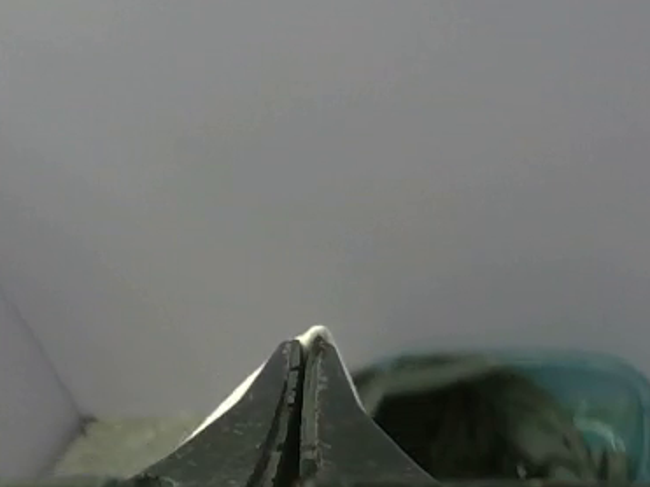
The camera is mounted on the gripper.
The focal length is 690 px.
Is pixel 312,186 or is pixel 72,382 the farther one from the camera?
Answer: pixel 72,382
What is the true 3D distance from pixel 51,430 to pixel 72,382, in mm?
Answer: 83 millimeters
What distance is pixel 354,162 from the camera at, in mm?
Answer: 760 millimeters
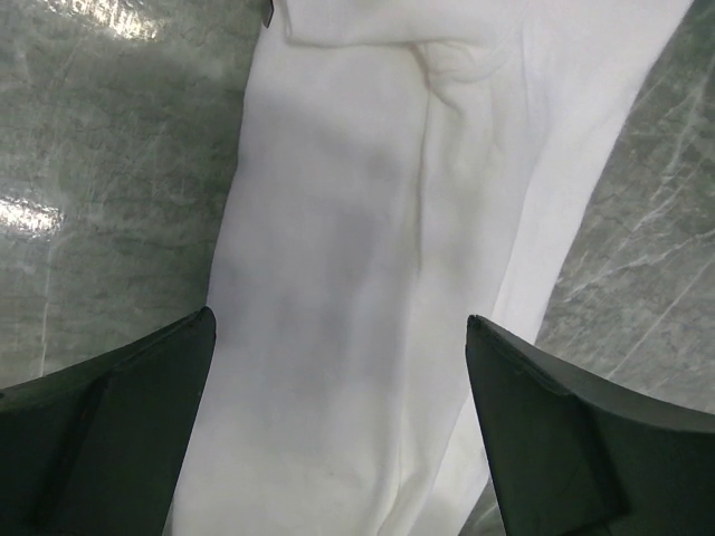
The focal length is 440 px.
Is pixel 65,204 or is pixel 190,392 the farther one from the camera?
Answer: pixel 65,204
What is the true 3D distance from pixel 558,386 to pixel 65,204, in mm?
Answer: 164 millimeters
What distance is pixel 539,336 from the camera at, in mm?
Answer: 295 millimeters
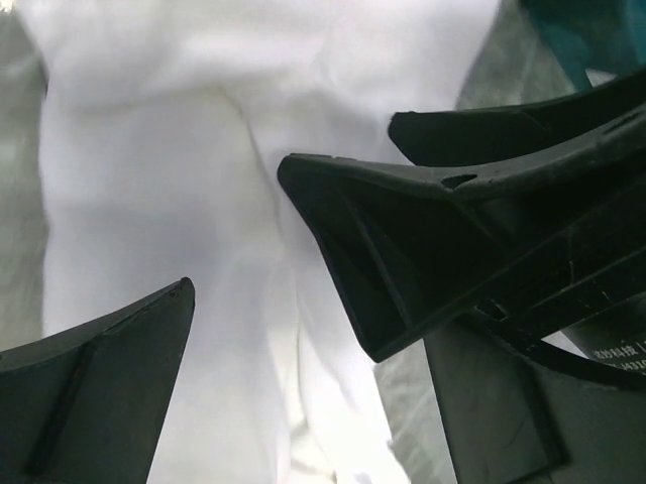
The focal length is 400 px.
Is pixel 236,293 or is pixel 314,386 the farther one from the camera?
Answer: pixel 314,386
What is the true 3D distance from pixel 604,205 to pixel 236,293, in mm?
Answer: 174 millimeters
What distance is pixel 291,268 from the camera at, in mm?
Answer: 224 millimeters
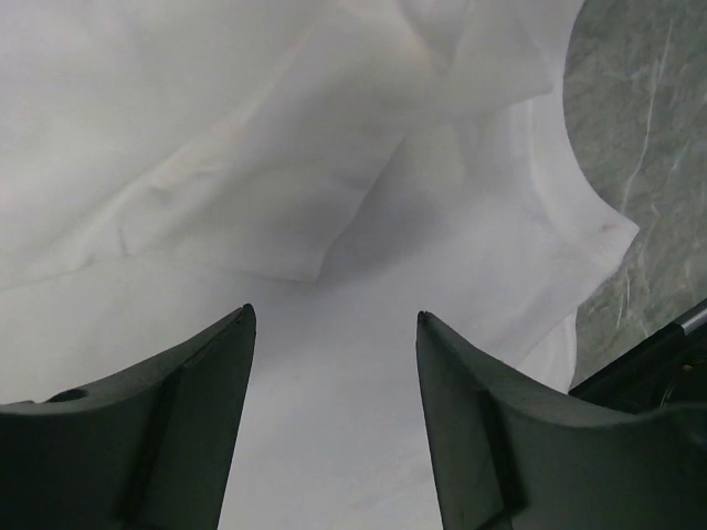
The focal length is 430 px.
Is pixel 161,133 or is pixel 404,256 the farther one from the camera?
Answer: pixel 404,256
What is the true 3D distance from pixel 232,413 to pixel 308,254, in mm?
Answer: 97 millimeters
What distance is pixel 307,81 from the camera at, in mm?
Answer: 186 millimeters
